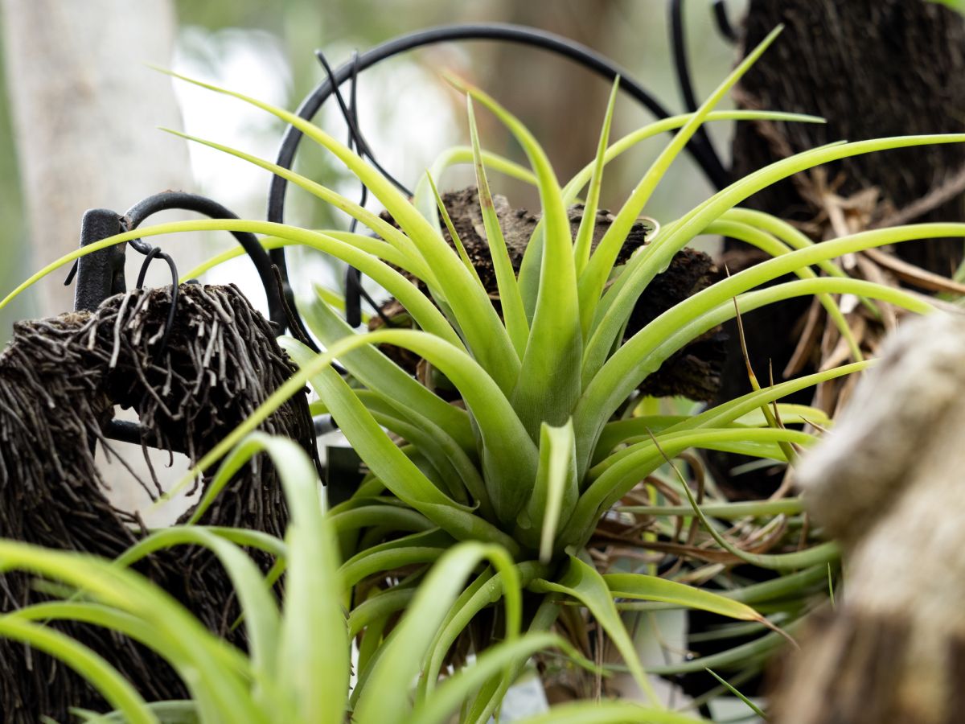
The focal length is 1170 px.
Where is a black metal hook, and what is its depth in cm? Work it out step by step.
Position in the image: (211, 212)
Edge pixels: (148, 197), (286, 318)
Size in the image = sqrt((286 - 148)^2 + (318 - 197)^2) = 184 px
True size ≈ 6.7 cm
Distance from the camera = focal length * true size / size in the image = 1170 * 6.7 / 184 = 42.6 cm
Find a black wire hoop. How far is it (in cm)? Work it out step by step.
Position in the image: (468, 34)
Edge pixels: (286, 131), (642, 85)
Size in the image = sqrt((642 - 286)^2 + (131 - 85)^2) = 359 px
True size ≈ 16.7 cm
Distance from the camera = focal length * true size / size in the image = 1170 * 16.7 / 359 = 54.4 cm
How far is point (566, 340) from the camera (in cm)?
38.4
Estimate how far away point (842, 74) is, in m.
0.59
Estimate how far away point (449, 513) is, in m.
0.40
